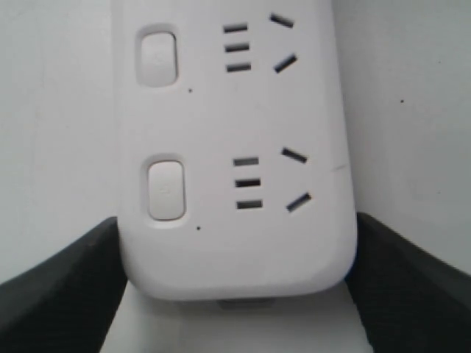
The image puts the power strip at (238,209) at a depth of 10.1 centimeters.
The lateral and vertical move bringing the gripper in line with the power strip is 0.1 centimeters to the left and 2.4 centimeters up.
